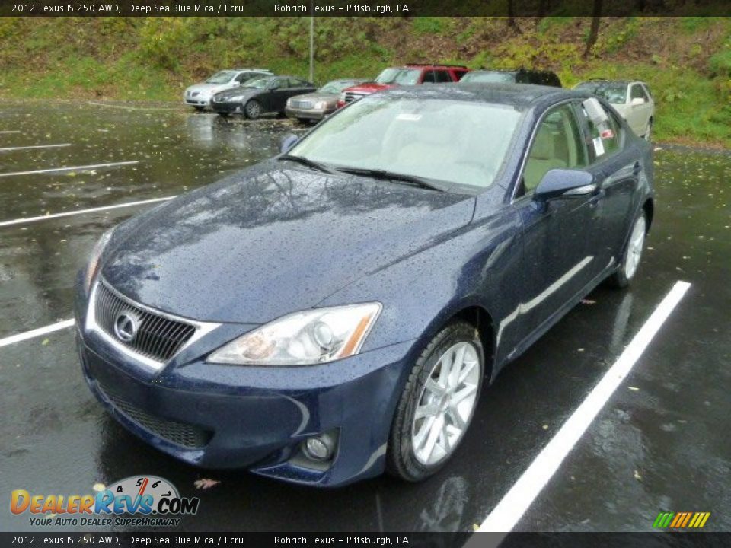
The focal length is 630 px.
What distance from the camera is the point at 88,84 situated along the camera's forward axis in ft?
85.3

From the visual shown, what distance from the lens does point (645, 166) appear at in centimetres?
521

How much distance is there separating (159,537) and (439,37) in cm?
2802

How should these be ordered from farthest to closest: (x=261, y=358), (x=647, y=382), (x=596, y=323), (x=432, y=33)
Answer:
(x=432, y=33)
(x=596, y=323)
(x=647, y=382)
(x=261, y=358)

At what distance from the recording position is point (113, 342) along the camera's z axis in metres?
2.62

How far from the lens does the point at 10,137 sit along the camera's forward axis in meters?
13.5

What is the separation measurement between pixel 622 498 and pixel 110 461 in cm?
232

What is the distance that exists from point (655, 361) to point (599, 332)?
487mm

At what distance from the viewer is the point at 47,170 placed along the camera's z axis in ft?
32.7

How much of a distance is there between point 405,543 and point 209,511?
826 mm

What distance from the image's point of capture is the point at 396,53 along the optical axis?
2798 cm

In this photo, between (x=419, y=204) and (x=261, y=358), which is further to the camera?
(x=419, y=204)

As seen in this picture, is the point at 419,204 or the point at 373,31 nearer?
the point at 419,204

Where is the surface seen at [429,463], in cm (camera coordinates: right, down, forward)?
(28, 84, 279)

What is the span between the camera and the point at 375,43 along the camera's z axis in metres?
28.3

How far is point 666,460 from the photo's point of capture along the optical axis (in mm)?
3070

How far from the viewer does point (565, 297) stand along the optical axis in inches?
155

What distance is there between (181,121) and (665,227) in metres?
14.3

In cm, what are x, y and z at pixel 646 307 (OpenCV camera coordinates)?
(224, 26, 502)

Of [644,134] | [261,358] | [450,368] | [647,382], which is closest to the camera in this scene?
[261,358]

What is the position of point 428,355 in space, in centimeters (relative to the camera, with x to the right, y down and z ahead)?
(26, 34, 259)

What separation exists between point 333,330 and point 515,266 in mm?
1200

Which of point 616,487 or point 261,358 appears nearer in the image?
point 261,358
